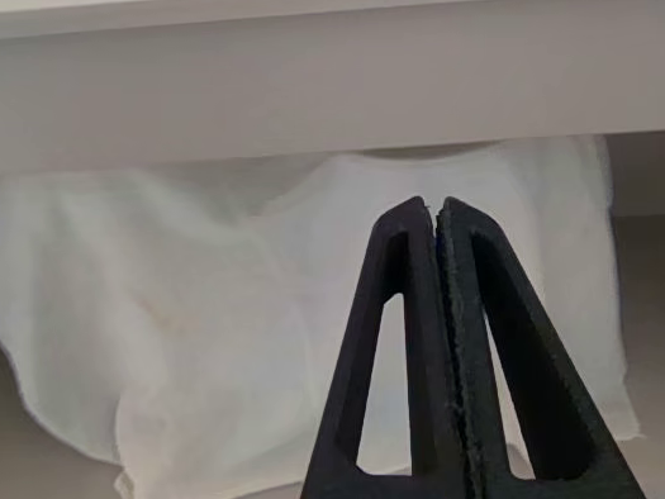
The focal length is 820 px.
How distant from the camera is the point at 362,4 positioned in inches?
15.31

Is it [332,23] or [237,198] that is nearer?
[332,23]

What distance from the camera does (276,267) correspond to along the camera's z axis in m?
0.657

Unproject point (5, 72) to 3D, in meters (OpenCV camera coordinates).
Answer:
(-0.165, -0.090, 0.425)

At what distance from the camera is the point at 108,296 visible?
2.240 ft

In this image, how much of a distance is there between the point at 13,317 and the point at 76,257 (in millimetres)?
84

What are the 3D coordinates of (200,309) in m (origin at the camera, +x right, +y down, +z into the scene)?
(-0.108, 0.049, 0.684)

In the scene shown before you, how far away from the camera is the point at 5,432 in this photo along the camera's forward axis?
0.830 m

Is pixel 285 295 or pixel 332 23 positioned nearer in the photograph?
pixel 332 23

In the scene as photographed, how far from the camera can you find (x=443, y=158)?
58.6cm

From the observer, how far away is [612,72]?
421 mm

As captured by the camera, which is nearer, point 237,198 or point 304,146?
point 304,146

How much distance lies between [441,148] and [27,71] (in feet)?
0.934

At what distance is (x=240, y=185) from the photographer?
0.622 metres

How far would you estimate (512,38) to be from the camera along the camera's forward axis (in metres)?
0.405

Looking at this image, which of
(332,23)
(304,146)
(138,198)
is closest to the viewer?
(332,23)

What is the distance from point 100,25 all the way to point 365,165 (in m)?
0.246

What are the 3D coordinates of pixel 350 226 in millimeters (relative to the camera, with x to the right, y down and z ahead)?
(14, -18, 625)

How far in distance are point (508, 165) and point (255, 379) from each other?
11.27 inches

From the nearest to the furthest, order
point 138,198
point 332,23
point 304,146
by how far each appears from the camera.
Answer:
point 332,23
point 304,146
point 138,198

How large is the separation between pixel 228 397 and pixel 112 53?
382 mm

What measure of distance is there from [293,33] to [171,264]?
11.81 inches

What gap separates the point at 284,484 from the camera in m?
0.749
